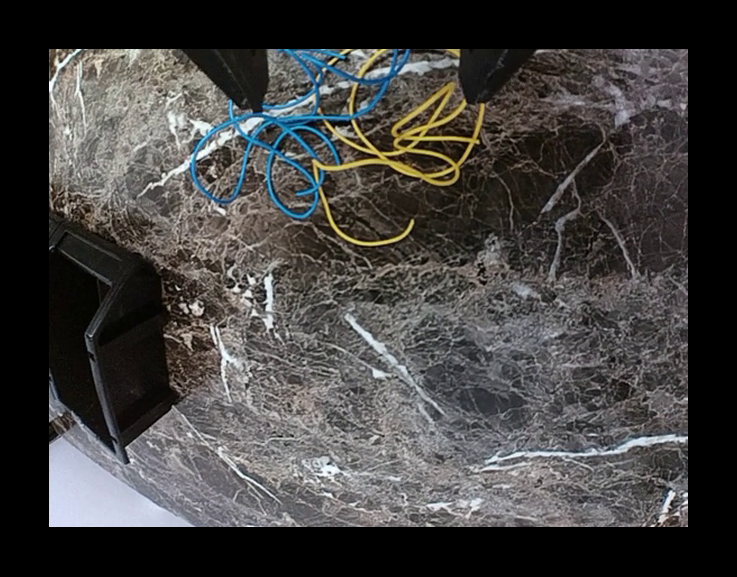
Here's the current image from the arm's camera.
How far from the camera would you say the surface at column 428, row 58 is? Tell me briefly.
The depth is 158 mm.

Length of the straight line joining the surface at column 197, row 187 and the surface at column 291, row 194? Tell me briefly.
Best guess: 73 mm.

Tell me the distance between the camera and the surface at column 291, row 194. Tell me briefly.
Approximately 207 mm.

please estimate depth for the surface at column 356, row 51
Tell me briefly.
Roughly 167 mm.

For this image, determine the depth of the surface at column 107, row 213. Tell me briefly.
Somewhere near 274 mm.

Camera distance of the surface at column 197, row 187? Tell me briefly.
Its depth is about 229 mm.

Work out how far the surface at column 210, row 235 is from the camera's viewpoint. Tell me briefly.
I'd estimate 239 mm.

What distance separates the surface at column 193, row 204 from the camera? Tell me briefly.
About 235 mm from the camera.

